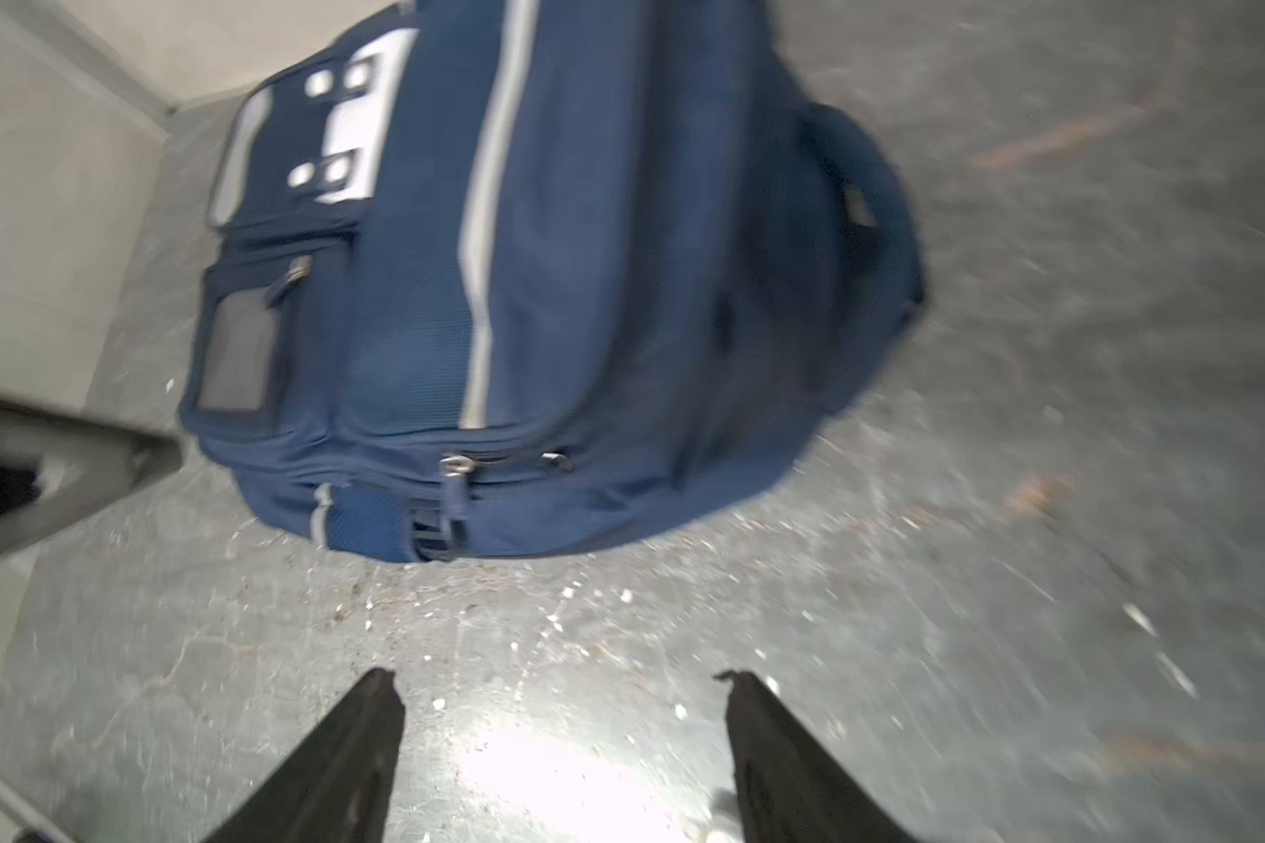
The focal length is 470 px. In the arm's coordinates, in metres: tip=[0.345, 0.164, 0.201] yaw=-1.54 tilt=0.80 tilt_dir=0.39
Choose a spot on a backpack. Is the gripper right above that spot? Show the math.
Backpack: pixel (572, 256)
Where the gripper would land: (689, 610)
Gap right in the image ≈ -0.019 m
Gap up in the image ≈ 0.130 m
Image right, in the arm's axes = (cos(yaw), sin(yaw)) = (cos(-1.54), sin(-1.54)) = (0.031, -1.000)
Image up, in the arm's axes = (-sin(yaw), cos(yaw)) = (1.000, 0.031)
Move = gap right × image right + gap up × image up = -0.019 × (0.031, -1.000) + 0.130 × (1.000, 0.031) = (0.129, 0.023) m
New position = tip + move = (0.345, 0.164) + (0.129, 0.023) = (0.474, 0.187) m
Length of the move = √(0.129² + 0.023²) = 0.131 m
Lined up (within 0.02 m)? 0.131 ≥ 0.02, so no
